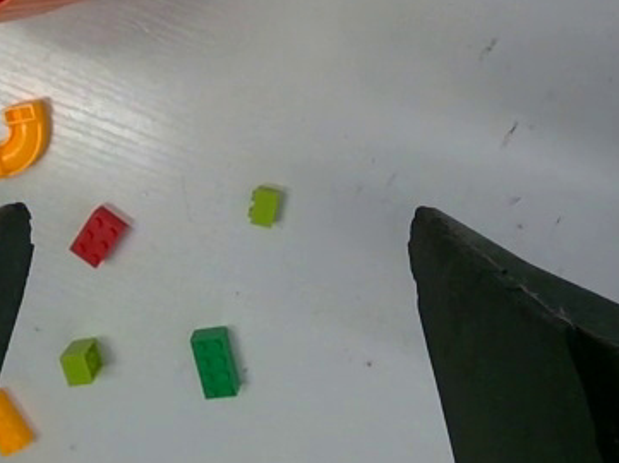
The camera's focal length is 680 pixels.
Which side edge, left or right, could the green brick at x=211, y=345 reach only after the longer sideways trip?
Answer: right
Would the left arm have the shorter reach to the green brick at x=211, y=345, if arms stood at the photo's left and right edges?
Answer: yes
